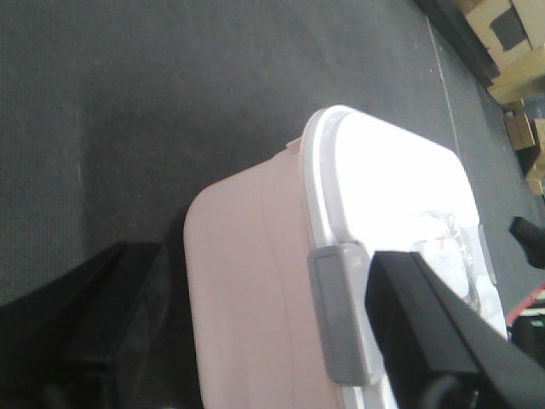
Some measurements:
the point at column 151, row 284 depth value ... 10.4 centimetres.
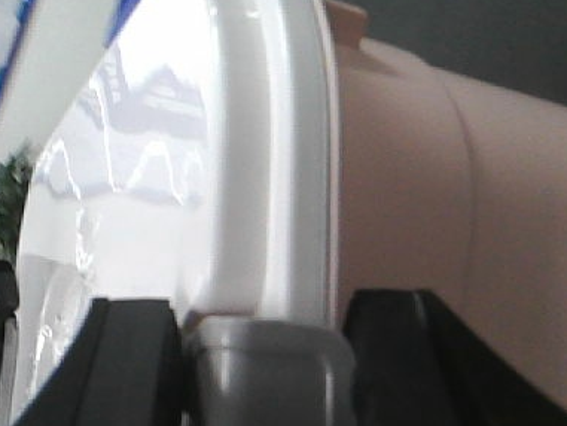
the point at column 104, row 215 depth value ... 17.6 centimetres.
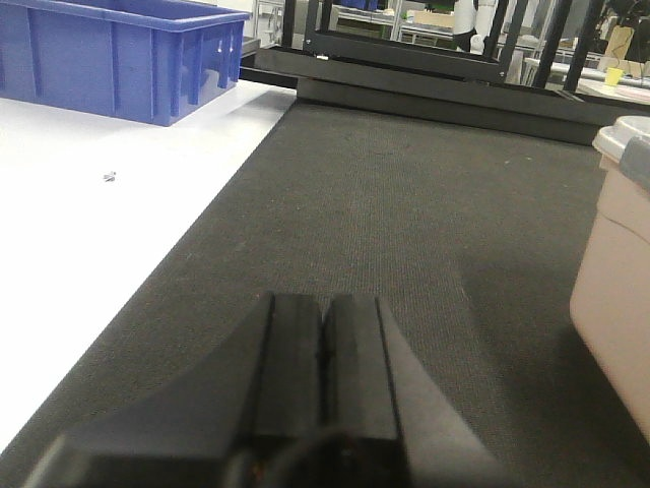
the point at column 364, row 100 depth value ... 100.9 centimetres.
